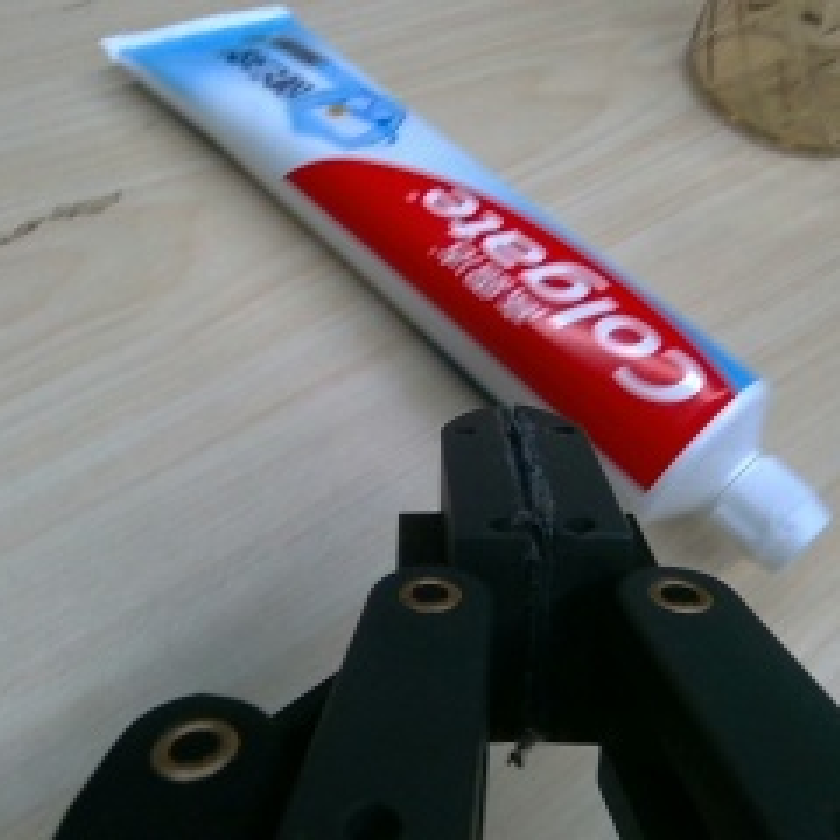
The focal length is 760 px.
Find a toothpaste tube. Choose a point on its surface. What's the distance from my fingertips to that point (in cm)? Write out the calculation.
Where the fingertips would meet: at (506, 470), depth ≈ 11.4 cm
Toothpaste tube: at (488, 285), depth ≈ 15.5 cm
Ahead = object depth - fingertip depth = 15.5 - 11.4 = 4.1 cm
Right of the fingertips ≈ 0.0 cm
Down from the fingertips ≈ -3.5 cm
Straight-line distance = √(ahead² + right² + down²) = √(4.1² + 0.0² + (-3.5)²) = 5.4 cm
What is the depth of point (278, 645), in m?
0.140
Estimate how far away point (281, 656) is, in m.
0.140
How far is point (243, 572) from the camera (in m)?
0.146
